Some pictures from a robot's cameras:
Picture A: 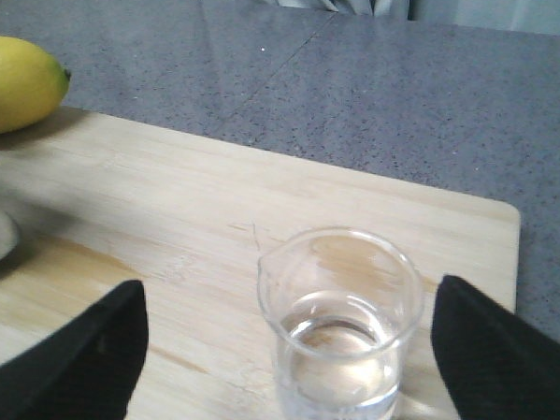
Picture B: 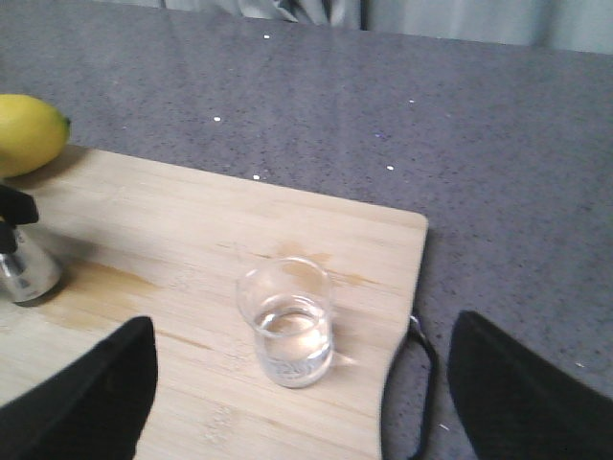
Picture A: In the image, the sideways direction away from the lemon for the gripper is right.
